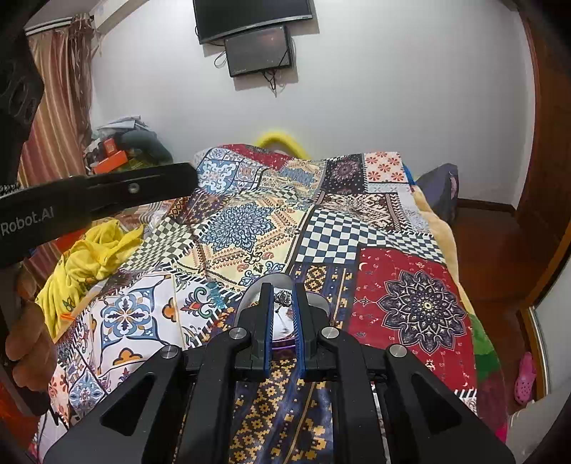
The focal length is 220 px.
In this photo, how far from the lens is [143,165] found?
1.434 metres

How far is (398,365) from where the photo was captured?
56 millimetres

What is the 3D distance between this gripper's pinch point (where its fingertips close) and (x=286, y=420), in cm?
12.1

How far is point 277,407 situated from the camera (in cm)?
15.1

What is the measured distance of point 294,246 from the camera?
0.331 metres

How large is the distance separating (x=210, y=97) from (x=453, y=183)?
1.653 metres

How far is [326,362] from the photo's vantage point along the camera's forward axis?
2.63 inches

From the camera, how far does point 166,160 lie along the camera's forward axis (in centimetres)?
158.7

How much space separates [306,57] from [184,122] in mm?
991

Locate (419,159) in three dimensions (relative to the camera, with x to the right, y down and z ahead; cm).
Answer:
(94.2, -51.1, 119.3)

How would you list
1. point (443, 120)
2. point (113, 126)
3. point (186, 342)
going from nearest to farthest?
point (186, 342)
point (443, 120)
point (113, 126)

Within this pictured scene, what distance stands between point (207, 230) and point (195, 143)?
4.589 ft

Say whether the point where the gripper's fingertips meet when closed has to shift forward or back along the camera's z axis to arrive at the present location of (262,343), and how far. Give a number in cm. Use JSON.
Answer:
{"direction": "back", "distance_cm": 5.6}

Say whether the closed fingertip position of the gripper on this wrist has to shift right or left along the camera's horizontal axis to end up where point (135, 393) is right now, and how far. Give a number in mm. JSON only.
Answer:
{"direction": "left", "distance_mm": 44}

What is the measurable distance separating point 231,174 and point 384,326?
0.581 meters

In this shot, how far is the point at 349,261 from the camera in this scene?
288 millimetres

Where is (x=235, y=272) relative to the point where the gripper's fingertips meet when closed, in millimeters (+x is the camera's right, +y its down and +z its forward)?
(-62, 16, 180)

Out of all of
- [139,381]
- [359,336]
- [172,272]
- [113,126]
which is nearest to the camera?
[139,381]

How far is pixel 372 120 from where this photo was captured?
3.727 feet

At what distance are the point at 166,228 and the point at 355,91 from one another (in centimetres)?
124.8

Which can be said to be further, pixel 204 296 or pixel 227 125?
pixel 227 125

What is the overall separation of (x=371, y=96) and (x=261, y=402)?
1.445 metres

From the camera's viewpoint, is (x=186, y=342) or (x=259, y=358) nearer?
(x=259, y=358)

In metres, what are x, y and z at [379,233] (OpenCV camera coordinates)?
(0.169, -0.004, 0.341)

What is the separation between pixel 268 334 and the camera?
79 millimetres

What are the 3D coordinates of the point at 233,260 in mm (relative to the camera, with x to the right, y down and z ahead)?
(-66, 35, 322)
